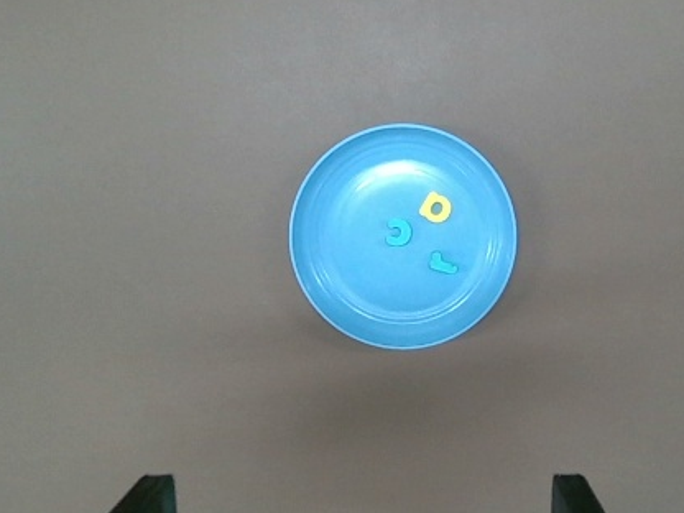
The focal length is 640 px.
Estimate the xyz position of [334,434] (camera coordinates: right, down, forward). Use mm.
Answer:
(-6, 169, 609)

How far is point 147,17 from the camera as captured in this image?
0.565m

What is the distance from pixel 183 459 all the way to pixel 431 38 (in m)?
0.452

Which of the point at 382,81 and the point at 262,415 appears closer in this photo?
the point at 382,81

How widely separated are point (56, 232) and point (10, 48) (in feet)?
0.539

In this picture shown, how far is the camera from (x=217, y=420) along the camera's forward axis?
0.616m

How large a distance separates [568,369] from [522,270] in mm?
105

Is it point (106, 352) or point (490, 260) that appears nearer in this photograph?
point (490, 260)

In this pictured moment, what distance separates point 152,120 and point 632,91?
0.425 meters

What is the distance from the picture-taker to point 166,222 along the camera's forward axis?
0.592 m

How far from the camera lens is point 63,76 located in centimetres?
58.0

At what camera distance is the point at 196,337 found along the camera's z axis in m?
0.606

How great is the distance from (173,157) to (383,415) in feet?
0.999

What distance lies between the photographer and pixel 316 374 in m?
0.602

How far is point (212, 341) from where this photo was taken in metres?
0.605

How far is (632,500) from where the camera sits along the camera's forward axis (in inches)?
23.41

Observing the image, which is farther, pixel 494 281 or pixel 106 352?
pixel 106 352

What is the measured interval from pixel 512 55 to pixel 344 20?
0.489 feet

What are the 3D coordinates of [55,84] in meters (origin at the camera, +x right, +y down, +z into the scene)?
(-0.250, -0.151, 0.581)

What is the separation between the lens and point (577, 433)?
589mm

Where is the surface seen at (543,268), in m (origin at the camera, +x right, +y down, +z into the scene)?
(0.184, 0.011, 0.568)
